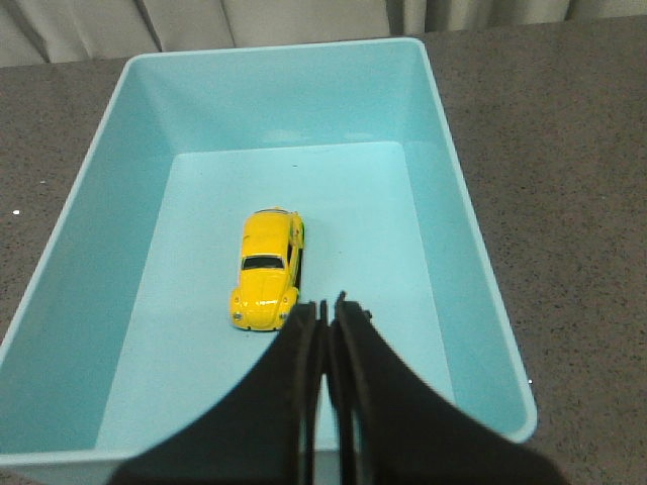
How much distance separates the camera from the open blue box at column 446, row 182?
32.3 cm.

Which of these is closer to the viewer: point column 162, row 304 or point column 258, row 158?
Point column 162, row 304.

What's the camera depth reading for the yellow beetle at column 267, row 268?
34.6 cm.

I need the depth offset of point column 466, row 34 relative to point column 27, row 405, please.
36.3 cm.

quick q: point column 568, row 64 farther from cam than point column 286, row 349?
Yep.

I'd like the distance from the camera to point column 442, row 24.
62.0 cm.

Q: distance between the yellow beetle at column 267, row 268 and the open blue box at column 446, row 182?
13.5 cm.

